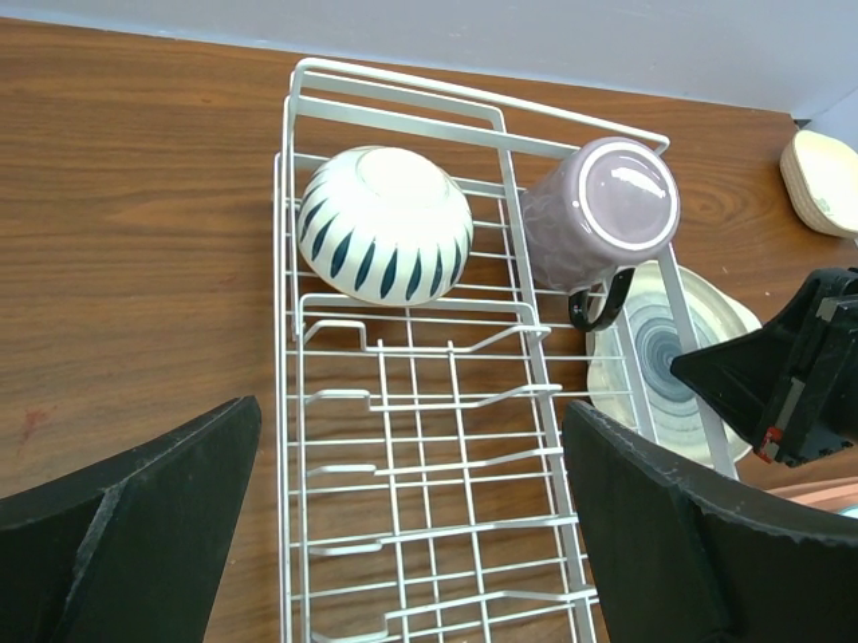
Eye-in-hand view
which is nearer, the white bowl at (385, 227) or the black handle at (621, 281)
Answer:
The white bowl sits closer.
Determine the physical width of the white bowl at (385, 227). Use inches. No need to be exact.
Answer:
roughly 4 in
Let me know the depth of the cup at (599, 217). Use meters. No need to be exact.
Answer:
0.32 m, roughly.
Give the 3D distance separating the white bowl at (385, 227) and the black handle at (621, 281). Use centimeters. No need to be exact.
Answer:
The distance is about 17 cm.
